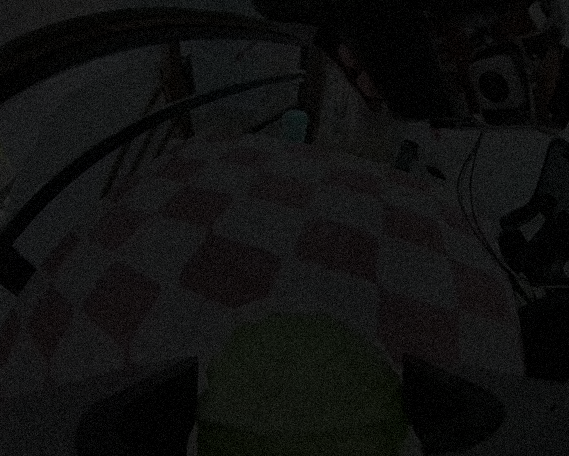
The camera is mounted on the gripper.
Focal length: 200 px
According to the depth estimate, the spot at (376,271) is 199 millimetres from the camera.
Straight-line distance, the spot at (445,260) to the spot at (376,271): 113 millimetres.
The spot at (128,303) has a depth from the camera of 166 millimetres.
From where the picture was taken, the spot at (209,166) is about 329 millimetres away.
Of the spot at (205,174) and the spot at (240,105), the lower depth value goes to the spot at (205,174).
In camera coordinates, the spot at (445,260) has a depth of 210 millimetres.
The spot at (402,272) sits 198 millimetres from the camera.
